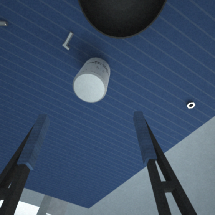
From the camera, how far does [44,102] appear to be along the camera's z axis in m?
0.461

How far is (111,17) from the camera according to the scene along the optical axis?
303mm

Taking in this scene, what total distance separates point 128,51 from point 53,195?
95.0cm

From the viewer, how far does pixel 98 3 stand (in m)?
0.290

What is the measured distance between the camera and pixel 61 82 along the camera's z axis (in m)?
0.415

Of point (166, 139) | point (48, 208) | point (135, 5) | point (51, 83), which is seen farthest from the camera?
point (48, 208)

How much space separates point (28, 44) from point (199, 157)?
231.7 cm

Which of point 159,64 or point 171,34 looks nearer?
point 171,34

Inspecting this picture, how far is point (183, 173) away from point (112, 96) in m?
2.336

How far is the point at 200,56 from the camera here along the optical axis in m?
0.339

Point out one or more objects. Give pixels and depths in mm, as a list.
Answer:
- hex key (68,40): 339 mm
- nut (191,105): 413 mm
- can (92,80): 282 mm

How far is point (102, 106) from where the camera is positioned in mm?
451

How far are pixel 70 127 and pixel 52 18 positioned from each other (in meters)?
0.340

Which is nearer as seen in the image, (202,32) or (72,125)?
(202,32)

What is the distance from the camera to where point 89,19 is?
0.276m

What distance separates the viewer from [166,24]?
12.14 inches

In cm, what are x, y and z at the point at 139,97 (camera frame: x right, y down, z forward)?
(9.8, -3.0, 41.9)

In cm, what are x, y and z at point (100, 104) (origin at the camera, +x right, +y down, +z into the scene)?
(-2.2, -1.0, 44.6)
